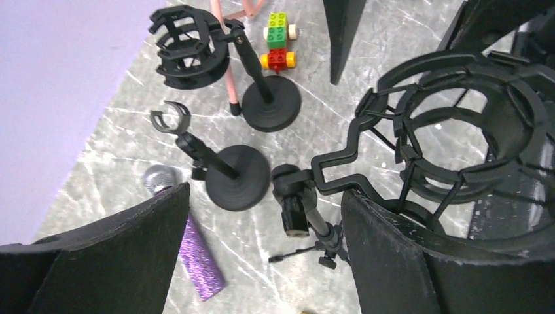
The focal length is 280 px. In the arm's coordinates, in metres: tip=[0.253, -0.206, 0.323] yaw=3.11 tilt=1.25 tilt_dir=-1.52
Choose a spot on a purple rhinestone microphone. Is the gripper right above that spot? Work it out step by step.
Purple rhinestone microphone: at (160, 176)
Spot straight below the gripper: (318, 237)
Gap right in the picture: about -0.257 m
Gap up in the picture: about 0.097 m
Picture right, in the arm's axes = (cos(yaw), sin(yaw)) = (cos(3.11), sin(3.11)) = (-1.000, 0.032)
Picture up, in the arm's axes = (-sin(yaw), cos(yaw)) = (-0.032, -1.000)
Move = gap right * picture right + gap up * picture up = -0.257 * (-1.000, 0.032) + 0.097 * (-0.032, -1.000) = (0.254, -0.105) m
New position = tip + move = (0.253, -0.206) + (0.254, -0.105) = (0.507, -0.311) m
Length of the move = sqrt(0.254^2 + (-0.105)^2) = 0.275 m
Lined up (within 0.02 m)? 0.275 >= 0.02, so no
